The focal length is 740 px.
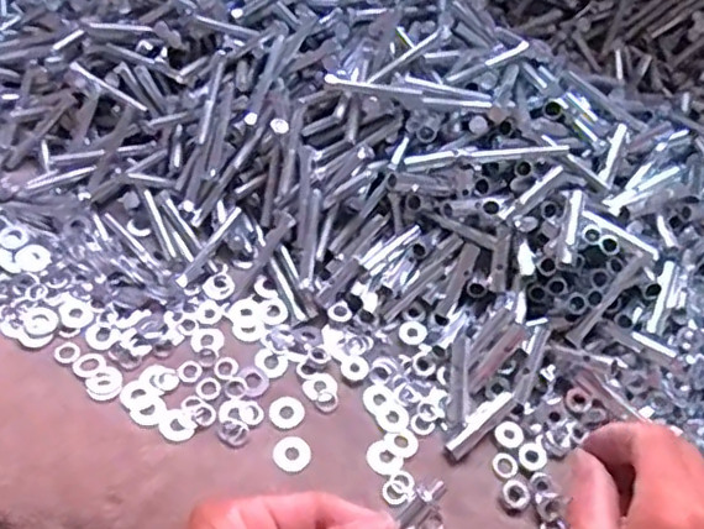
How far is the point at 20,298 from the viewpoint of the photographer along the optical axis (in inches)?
15.55

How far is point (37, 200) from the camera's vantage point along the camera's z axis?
429 millimetres

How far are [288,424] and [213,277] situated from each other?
3.79 inches

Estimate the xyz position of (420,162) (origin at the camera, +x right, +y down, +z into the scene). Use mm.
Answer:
(38, -56, 411)

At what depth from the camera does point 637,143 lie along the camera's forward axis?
43.1 cm

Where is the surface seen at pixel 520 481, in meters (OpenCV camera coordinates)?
(0.084, 0.107, 0.369)

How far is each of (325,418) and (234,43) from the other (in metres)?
0.226

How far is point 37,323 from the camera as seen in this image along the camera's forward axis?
38.8 cm

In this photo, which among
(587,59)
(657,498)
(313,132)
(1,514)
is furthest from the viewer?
(587,59)

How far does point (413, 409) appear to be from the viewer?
0.389m

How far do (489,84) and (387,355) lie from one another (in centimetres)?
16.7

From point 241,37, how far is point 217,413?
0.731 ft

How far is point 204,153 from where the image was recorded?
0.429 metres

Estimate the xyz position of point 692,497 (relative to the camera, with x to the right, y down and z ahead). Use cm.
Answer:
(12.5, 8.6, 27.4)

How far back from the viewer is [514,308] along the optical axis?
0.402 meters

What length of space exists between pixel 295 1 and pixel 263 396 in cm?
23.5

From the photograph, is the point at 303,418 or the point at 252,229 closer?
the point at 303,418

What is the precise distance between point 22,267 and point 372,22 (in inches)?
9.70

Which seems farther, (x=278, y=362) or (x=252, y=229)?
(x=252, y=229)

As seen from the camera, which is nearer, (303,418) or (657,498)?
(657,498)

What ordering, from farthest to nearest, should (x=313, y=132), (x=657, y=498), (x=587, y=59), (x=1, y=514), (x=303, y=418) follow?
(x=587, y=59) → (x=313, y=132) → (x=303, y=418) → (x=1, y=514) → (x=657, y=498)

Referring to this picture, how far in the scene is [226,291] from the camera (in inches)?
16.38

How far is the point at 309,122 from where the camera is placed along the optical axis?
431 mm
